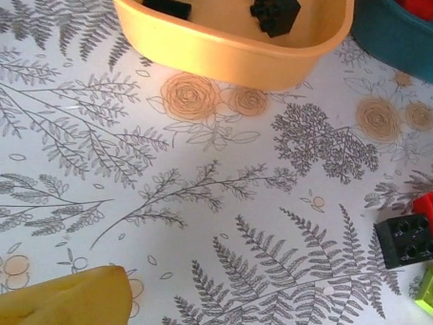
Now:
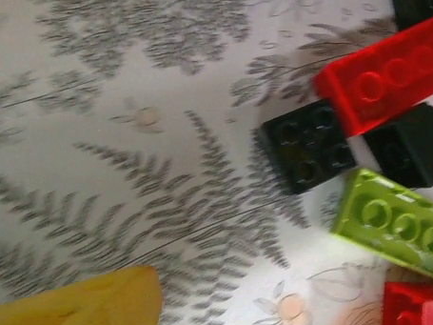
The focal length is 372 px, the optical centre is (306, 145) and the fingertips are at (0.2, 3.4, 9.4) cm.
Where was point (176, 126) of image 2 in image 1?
[332, 211]
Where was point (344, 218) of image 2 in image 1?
[427, 290]
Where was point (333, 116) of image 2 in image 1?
[428, 224]
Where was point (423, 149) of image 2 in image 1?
out of view
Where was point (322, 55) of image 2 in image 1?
[417, 189]
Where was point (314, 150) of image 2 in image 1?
[416, 240]
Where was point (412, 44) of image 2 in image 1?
out of view
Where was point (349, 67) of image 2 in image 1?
out of view
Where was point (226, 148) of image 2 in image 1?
[358, 231]
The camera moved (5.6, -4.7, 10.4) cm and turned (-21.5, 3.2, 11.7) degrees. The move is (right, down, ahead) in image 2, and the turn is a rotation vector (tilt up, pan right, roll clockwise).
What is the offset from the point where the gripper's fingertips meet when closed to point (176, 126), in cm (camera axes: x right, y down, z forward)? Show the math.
Match in image 1: (332, 211)
Lens distortion: small
Without the rotation = (332, 211) rotated by (21.5, -3.2, -11.7) degrees = (310, 66)
Disparity in x = 310 - 176 = 134 px
Pixels from centre = 310 - 306 = 4 px
Depth = (focal length * move right - pixels from centre * move ahead) / disparity = (372 * 5.6 - 4 * 10.4) / 134 = (2083.2 - 41.6) / 134 = 2041.6 / 134 = 15.2 cm
Right of the camera = (x - centre x) * depth / focal length = (176 - 306) * 15.2 / 372 = -5.3 cm
Down from the camera = (y - centre y) * depth / focal length = (126 - 145) * 15.2 / 372 = -0.8 cm
Offset = (right, down, depth) - fingertips = (-5.3, -0.8, 15.2) - (0.2, 3.4, 9.4) = (-5.5, -4.2, 5.8) cm
Is that point where the fingertips would close? no
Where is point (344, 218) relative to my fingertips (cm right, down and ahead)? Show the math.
Match in image 1: (427, 290)
Lens distortion: small
Without the rotation = (427, 290) rotated by (21.5, -3.2, -11.7) degrees = (409, 120)
Disparity in y = 120 - 218 = -98 px
Pixels from centre = 120 - 145 = -25 px
Depth = (focal length * move down - pixels from centre * move ahead) / disparity = (372 * (-4.7) - (-25) * 10.4) / (-98) = (-1748.4 - (-260)) / (-98) = -1488.4 / (-98) = 15.2 cm
Right of the camera = (x - centre x) * depth / focal length = (344 - 306) * 15.2 / 372 = 1.6 cm
Down from the camera = (y - centre y) * depth / focal length = (218 - 145) * 15.2 / 372 = 3.0 cm
Offset = (right, down, depth) - fingertips = (1.6, 3.0, 15.2) - (0.2, 3.4, 9.4) = (1.4, -0.4, 5.8) cm
Is that point where the fingertips would close? no
